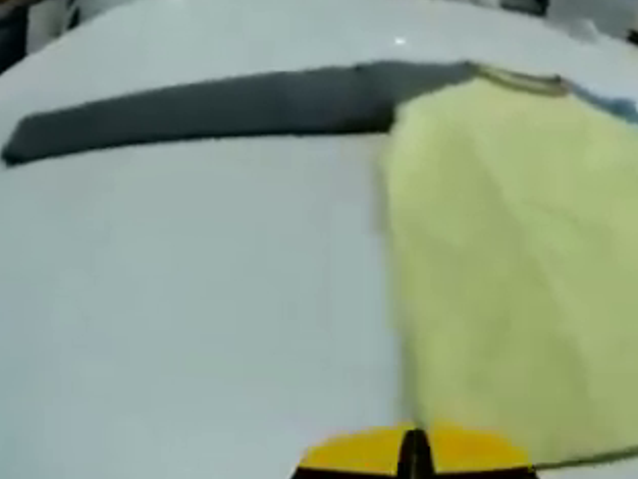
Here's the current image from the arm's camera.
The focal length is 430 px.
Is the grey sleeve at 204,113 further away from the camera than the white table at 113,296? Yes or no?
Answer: yes
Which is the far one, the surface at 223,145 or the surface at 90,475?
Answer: the surface at 223,145
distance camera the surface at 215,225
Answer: about 21.5 cm
